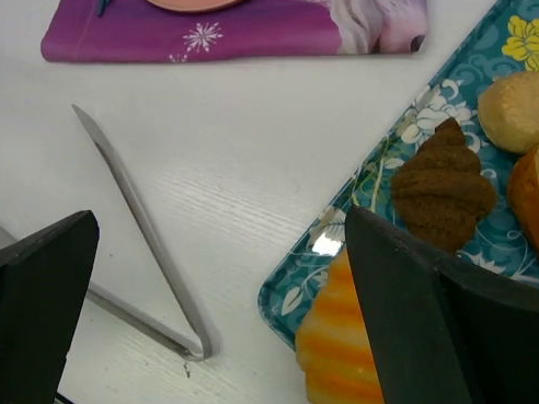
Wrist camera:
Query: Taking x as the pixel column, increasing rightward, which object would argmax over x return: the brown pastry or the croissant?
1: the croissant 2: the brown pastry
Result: 2
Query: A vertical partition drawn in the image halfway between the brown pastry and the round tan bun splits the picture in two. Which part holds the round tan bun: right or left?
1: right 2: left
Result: 1
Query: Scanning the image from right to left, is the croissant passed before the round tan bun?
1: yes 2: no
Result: 2
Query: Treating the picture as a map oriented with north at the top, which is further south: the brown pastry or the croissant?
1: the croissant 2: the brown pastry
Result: 1
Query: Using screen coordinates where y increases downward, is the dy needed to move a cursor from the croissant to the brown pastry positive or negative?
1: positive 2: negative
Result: 2
